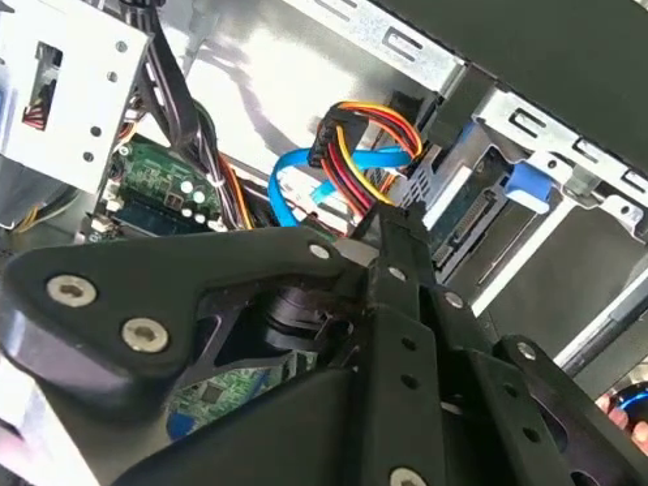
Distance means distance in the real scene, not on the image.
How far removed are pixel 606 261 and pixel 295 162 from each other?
0.479ft

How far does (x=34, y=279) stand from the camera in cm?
7.1

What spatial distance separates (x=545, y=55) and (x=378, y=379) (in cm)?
11.6

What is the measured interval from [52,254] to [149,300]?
15mm

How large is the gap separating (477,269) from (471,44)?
3.67 inches

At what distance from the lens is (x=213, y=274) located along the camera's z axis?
9.0 centimetres

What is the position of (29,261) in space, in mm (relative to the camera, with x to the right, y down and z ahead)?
(-41, 3, 74)

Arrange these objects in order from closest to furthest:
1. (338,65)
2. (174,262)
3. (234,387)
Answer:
(174,262) < (338,65) < (234,387)

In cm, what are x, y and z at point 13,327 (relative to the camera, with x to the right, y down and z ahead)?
(-3.9, 1.1, 6.6)

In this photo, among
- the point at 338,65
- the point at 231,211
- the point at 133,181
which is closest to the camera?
the point at 231,211

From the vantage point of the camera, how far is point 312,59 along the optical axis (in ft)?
1.043

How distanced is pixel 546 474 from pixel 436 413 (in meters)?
0.019

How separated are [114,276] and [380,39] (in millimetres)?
107

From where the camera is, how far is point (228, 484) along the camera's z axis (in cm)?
6.1

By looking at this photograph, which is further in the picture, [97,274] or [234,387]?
[234,387]

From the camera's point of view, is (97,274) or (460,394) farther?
(460,394)

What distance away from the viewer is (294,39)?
0.312 meters

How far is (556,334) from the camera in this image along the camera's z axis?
0.237 m

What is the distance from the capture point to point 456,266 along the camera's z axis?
8.20 inches

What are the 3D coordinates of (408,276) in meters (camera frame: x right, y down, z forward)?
(0.021, 0.008, 0.124)

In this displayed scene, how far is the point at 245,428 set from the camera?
0.069 meters

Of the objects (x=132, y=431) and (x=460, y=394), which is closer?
(x=132, y=431)

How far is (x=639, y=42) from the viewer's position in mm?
143
